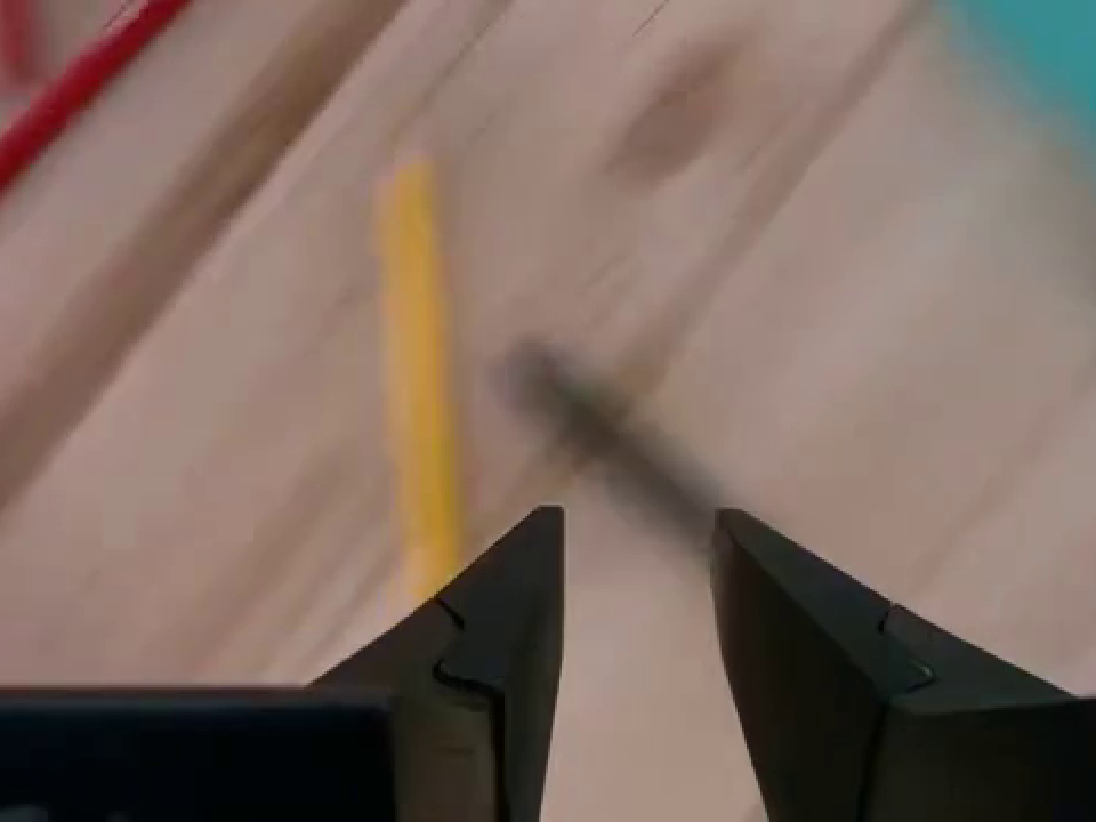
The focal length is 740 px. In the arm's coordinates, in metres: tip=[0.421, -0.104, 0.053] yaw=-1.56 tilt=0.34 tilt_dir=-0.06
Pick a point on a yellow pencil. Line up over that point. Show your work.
Yellow pencil: pixel (418, 384)
Going straight down, the gripper lands at: (621, 498)
Error right in the picture ≈ -0.047 m
Error up in the picture ≈ 0.026 m
Picture right, in the arm's axes = (cos(yaw), sin(yaw)) = (cos(-1.56), sin(-1.56)) = (0.011, -1.000)
Picture up, in the arm's axes = (-sin(yaw), cos(yaw)) = (1.000, 0.011)
Move = error right · picture right + error up · picture up = -0.047 · (0.011, -1.000) + 0.026 · (1.000, 0.011) = (0.025, 0.047) m
New position = tip + move = (0.421, -0.104) + (0.025, 0.047) = (0.446, -0.057) m
Distance to move = √(0.025² + 0.047²) = 0.053 m
Lined up to begin with (within 0.02 m)? 0.053 ≥ 0.02, so no
